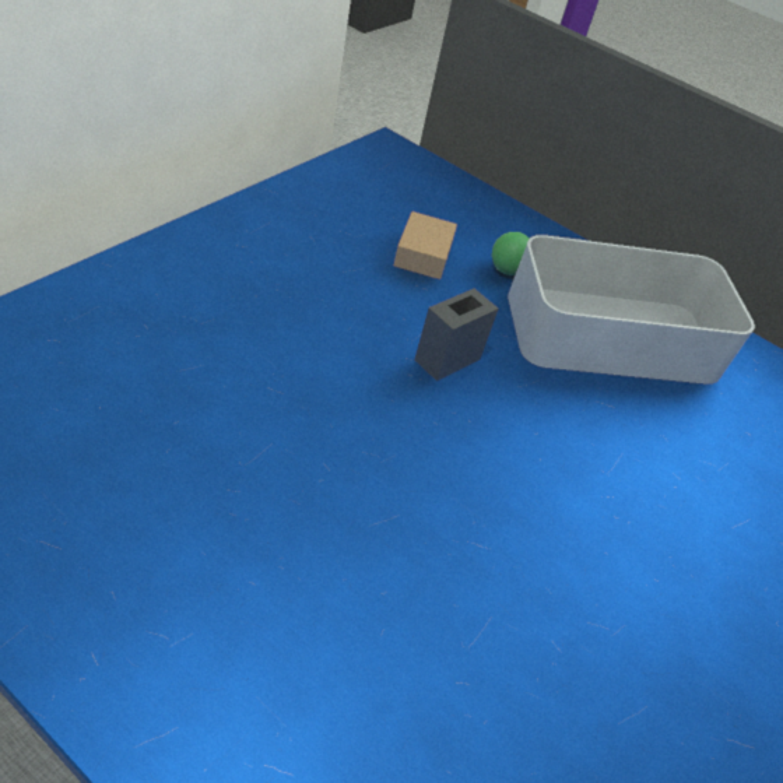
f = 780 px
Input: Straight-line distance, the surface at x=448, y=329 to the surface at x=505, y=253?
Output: Approximately 22.7 cm.
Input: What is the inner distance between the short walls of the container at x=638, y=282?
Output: Approximately 25.6 cm.
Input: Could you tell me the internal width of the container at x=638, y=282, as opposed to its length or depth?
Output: Approximately 14.4 cm.
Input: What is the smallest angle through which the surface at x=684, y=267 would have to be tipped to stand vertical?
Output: Approximately 0 degrees.
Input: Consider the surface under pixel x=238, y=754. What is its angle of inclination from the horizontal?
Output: Approximately 0 degrees.
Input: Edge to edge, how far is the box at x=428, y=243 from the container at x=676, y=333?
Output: Approximately 9.1 cm.
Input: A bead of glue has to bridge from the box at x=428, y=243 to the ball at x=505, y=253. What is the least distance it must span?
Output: Approximately 5.4 cm.
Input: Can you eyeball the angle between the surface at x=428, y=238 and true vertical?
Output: Approximately 90 degrees.
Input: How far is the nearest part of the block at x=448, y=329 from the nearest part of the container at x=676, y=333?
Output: Approximately 5.7 cm.
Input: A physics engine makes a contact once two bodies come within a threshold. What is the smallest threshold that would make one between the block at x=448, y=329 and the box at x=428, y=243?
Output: Approximately 11.3 cm.
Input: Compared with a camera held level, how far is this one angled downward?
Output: Approximately 45 degrees.
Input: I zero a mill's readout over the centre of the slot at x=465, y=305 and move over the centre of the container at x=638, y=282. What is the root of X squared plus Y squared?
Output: Approximately 23.5 cm.
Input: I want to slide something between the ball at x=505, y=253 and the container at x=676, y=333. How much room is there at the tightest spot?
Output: Approximately 0.7 cm.
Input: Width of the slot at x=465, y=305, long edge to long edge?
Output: Approximately 2.0 cm.
